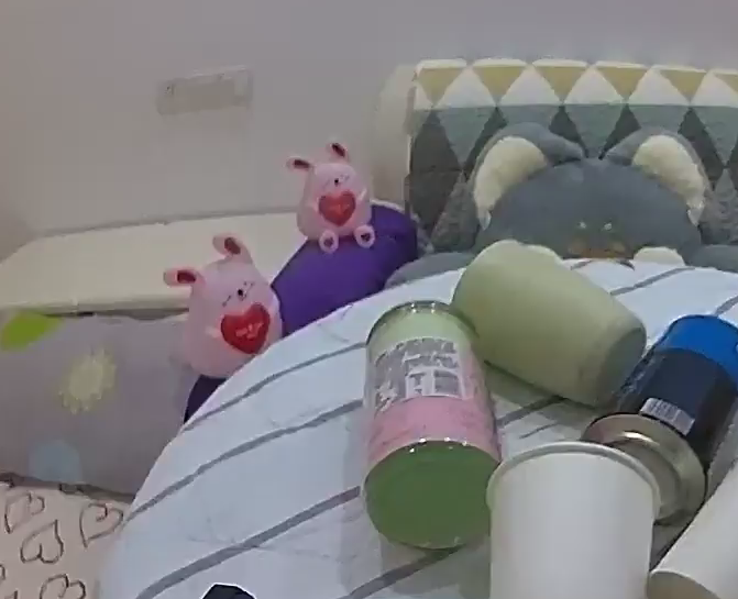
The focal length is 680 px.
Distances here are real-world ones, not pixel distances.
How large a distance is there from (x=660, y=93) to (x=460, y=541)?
1.004 meters

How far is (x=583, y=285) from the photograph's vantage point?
0.387 metres

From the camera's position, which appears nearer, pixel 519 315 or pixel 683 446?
pixel 683 446

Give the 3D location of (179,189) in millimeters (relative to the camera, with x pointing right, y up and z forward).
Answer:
(-451, 262, 1548)

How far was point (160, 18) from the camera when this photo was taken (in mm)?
1363

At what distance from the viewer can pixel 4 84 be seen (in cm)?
152.7

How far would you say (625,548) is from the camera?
0.715 ft

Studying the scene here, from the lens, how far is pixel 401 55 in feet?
4.193

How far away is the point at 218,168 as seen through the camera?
4.916ft

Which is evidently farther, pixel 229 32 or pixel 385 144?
pixel 229 32

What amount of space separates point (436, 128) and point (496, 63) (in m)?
0.186

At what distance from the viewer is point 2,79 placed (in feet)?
4.999

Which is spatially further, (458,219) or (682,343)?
(458,219)

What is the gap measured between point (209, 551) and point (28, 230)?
1686 mm

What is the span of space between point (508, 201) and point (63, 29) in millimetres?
1166

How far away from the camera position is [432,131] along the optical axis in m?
1.141

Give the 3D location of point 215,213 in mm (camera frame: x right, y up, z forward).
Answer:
(-363, 202, 1554)

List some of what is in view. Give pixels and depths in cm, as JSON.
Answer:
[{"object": "grey plush", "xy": [587, 212], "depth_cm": 95.7}, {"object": "pale green cup", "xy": [549, 322], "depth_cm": 37.7}, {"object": "pink-and-green can", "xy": [428, 436], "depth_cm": 28.0}, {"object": "blue-black can", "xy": [680, 397], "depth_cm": 28.8}]
